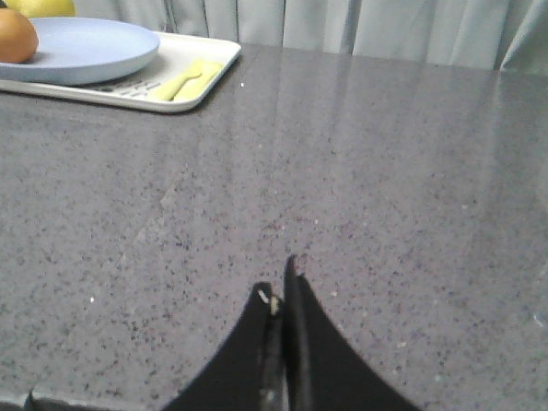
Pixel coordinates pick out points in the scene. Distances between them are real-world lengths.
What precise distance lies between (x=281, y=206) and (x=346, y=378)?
259 mm

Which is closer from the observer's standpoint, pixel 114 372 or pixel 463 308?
pixel 114 372

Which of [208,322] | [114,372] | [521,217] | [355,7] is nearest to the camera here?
[114,372]

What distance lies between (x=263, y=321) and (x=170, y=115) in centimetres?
38.7

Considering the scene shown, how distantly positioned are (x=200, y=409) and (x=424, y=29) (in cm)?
70.8

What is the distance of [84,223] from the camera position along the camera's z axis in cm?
29.7

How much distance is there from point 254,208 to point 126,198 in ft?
0.299

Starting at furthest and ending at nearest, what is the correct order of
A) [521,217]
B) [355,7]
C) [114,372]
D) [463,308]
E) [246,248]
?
[355,7]
[521,217]
[246,248]
[463,308]
[114,372]

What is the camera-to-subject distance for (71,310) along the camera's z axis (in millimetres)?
237

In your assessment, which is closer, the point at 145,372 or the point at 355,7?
the point at 145,372

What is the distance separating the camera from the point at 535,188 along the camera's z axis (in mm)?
382

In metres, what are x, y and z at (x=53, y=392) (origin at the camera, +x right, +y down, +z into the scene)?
(-0.094, 0.080, 0.198)

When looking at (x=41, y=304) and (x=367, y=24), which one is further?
(x=367, y=24)

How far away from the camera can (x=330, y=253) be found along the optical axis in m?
0.290

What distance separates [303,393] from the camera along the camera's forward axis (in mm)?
70

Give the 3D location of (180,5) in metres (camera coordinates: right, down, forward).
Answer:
(-0.145, -0.310, 0.700)

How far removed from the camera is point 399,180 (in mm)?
376

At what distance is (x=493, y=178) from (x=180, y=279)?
0.283 m

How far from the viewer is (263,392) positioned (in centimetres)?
7.0

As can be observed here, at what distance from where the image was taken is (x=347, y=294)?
0.857 ft

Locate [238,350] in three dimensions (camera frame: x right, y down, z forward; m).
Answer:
(-0.006, 0.026, 0.082)

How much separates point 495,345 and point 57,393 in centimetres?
21.1

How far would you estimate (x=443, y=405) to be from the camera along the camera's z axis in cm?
20.7
